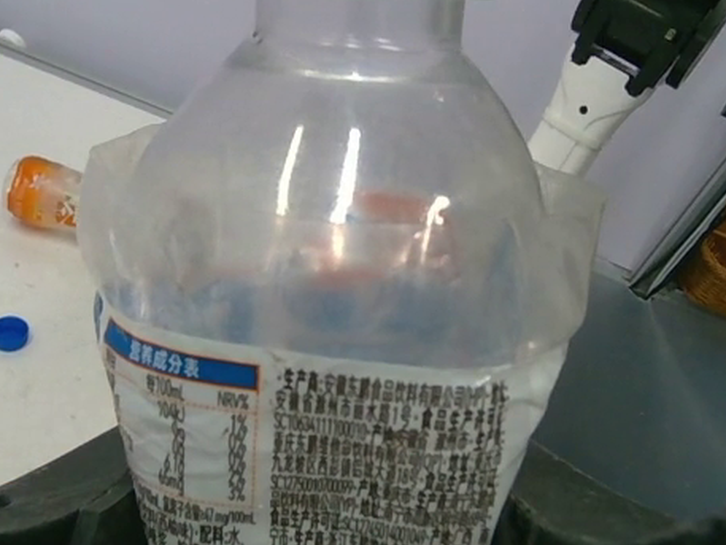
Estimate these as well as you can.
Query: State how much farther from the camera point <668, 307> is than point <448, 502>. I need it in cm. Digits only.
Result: 85.0
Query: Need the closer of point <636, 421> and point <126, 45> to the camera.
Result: point <636, 421>
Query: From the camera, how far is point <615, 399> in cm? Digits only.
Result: 76.2
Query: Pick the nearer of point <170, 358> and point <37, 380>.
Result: point <170, 358>
